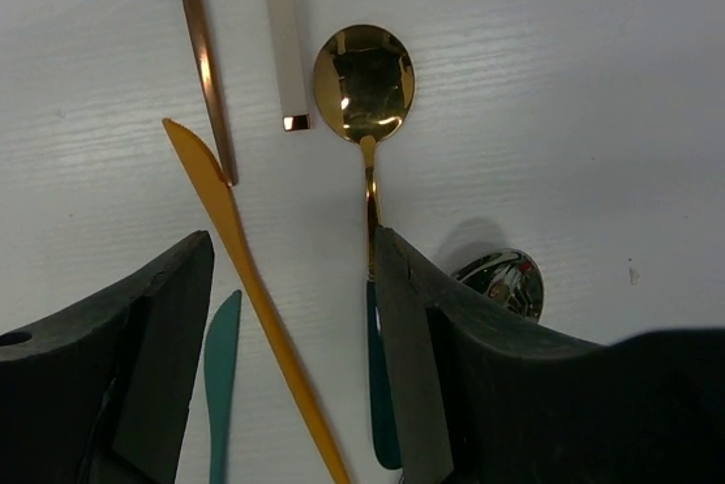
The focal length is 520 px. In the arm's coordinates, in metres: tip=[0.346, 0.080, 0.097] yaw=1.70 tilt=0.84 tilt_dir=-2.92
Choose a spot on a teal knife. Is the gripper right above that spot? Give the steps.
Teal knife: pixel (222, 337)
Where the gripper would land: (317, 213)
Offset right in the image ≈ -0.044 m
Offset up in the image ≈ -0.056 m
Image right, in the arm's axes = (cos(yaw), sin(yaw)) = (cos(1.70), sin(1.70)) = (-0.129, 0.992)
Image up, in the arm's axes = (-sin(yaw), cos(yaw)) = (-0.992, -0.129)
Move = offset right × image right + offset up × image up = -0.044 × (-0.129, 0.992) + (-0.056) × (-0.992, -0.129) = (0.061, -0.036) m
New position = tip + move = (0.346, 0.080) + (0.061, -0.036) = (0.407, 0.044) m
Length of the move = √(0.061² + (-0.036)²) = 0.071 m
Lined up (within 0.02 m)? 0.071 ≥ 0.02, so no
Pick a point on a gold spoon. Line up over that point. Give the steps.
Gold spoon: pixel (364, 76)
Where the gripper would land: (317, 213)
Offset right in the image ≈ 0.021 m
Offset up in the image ≈ 0.055 m
Image right, in the arm's axes = (cos(yaw), sin(yaw)) = (cos(1.70), sin(1.70)) = (-0.129, 0.992)
Image up, in the arm's axes = (-sin(yaw), cos(yaw)) = (-0.992, -0.129)
Move = offset right × image right + offset up × image up = 0.021 × (-0.129, 0.992) + 0.055 × (-0.992, -0.129) = (-0.057, 0.014) m
New position = tip + move = (0.346, 0.080) + (-0.057, 0.014) = (0.289, 0.094) m
Length of the move = √((-0.057)² + 0.014²) = 0.059 m
Lined up before the move (within 0.02 m)? 0.059 ≥ 0.02, so no
